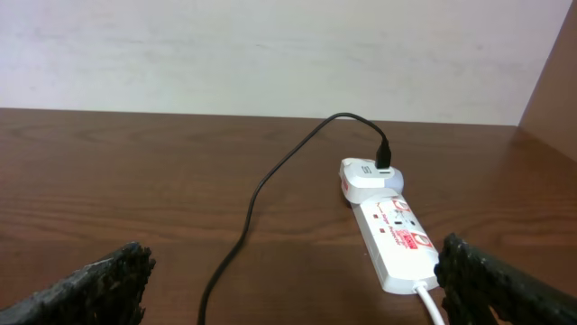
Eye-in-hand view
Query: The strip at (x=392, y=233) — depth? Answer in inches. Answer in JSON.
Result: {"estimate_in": 11.9}
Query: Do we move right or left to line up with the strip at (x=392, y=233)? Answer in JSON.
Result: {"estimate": "right"}
